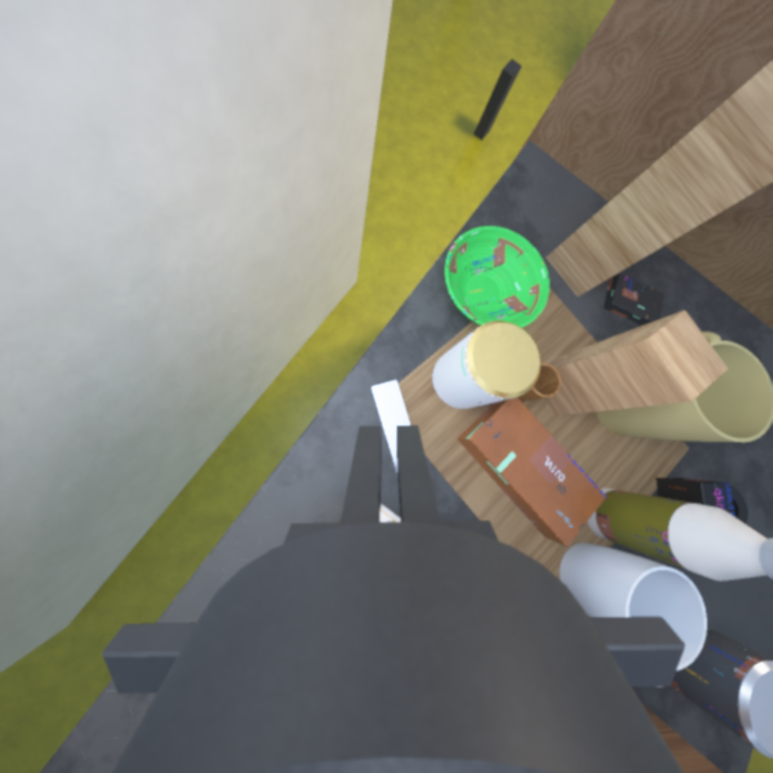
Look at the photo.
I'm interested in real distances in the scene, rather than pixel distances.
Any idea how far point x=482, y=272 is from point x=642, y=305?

233 millimeters.

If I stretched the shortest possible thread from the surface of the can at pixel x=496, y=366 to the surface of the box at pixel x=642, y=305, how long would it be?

207 millimeters.

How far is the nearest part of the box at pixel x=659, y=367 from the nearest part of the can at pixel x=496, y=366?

59 millimeters.

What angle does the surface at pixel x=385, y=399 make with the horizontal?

1 degree.

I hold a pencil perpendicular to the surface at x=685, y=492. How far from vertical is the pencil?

90 degrees.

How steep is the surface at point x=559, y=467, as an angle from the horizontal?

0 degrees.

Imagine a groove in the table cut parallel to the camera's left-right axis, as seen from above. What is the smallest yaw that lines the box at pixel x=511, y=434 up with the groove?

48 degrees.

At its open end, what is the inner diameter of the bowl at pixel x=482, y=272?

127 millimeters.

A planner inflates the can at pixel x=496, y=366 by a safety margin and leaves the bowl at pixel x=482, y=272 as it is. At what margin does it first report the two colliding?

20 millimeters.

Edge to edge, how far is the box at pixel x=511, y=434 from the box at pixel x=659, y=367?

44 millimeters.

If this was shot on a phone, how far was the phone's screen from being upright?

77 degrees.

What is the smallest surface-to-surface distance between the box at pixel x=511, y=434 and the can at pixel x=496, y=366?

12 millimeters.

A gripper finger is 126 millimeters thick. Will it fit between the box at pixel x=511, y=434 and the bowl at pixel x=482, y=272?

Nope.

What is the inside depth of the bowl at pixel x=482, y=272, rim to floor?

41 millimeters.

